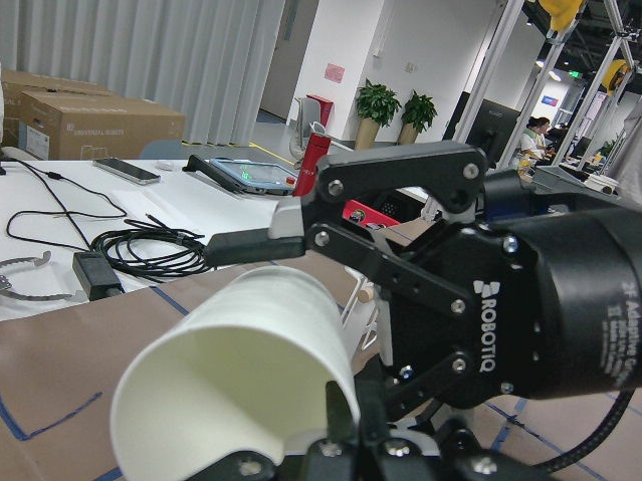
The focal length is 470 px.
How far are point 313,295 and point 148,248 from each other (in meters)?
0.791

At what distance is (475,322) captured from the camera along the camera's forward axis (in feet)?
0.614

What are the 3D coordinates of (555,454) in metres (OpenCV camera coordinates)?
(0.302, 0.276, 0.597)

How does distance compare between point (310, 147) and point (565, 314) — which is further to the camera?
point (310, 147)

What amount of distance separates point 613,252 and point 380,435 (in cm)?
11.3

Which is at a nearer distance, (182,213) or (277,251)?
(277,251)

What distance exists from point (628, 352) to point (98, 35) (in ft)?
12.765

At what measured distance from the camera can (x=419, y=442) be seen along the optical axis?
0.447 ft

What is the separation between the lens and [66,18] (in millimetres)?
3134

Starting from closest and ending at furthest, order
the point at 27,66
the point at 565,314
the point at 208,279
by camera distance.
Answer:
the point at 565,314, the point at 208,279, the point at 27,66

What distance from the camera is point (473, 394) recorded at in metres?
0.197

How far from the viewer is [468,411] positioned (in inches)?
8.52

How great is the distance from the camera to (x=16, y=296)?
0.666m

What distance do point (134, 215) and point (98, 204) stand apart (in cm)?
8.3

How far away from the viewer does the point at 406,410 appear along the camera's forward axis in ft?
0.631

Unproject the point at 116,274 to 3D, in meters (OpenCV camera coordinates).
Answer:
(-0.331, 0.055, 0.754)

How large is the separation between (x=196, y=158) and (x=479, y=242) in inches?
52.08

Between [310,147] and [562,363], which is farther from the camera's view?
[310,147]

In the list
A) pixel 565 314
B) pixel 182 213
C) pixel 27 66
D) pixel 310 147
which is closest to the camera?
pixel 565 314

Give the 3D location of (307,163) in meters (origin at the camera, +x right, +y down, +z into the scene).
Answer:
(-0.038, -0.226, 1.364)

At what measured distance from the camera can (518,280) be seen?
0.591ft

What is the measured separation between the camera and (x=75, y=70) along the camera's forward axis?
3.320 meters

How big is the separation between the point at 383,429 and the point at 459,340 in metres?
0.076
